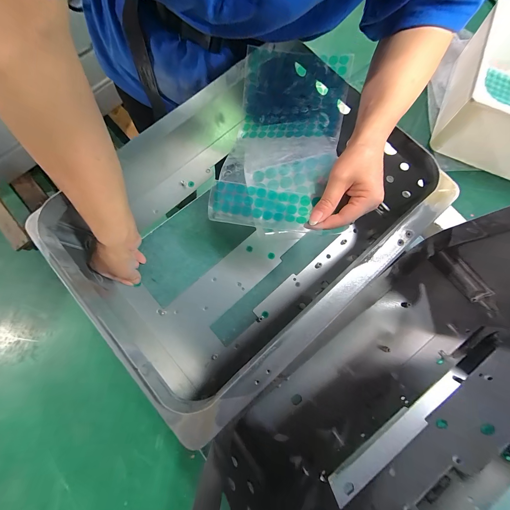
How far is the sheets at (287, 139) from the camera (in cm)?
29.1
